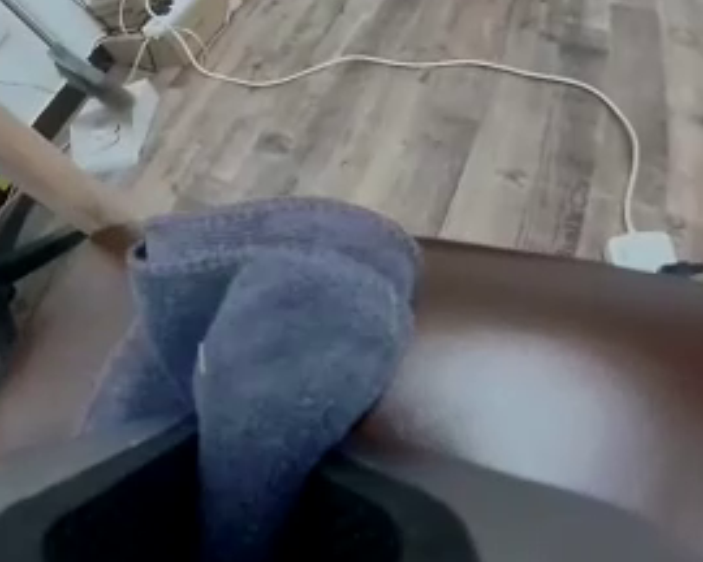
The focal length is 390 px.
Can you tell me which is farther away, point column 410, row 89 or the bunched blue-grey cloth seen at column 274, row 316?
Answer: point column 410, row 89
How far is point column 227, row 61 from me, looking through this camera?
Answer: 87.6 centimeters
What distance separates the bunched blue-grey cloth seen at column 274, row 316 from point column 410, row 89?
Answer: 73.0 centimeters
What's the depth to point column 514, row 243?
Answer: 56.4 centimeters
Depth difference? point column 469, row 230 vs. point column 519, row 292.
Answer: 46.1 centimeters
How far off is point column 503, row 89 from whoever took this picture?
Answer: 66.4 centimeters
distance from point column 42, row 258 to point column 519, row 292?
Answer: 80.2 centimeters
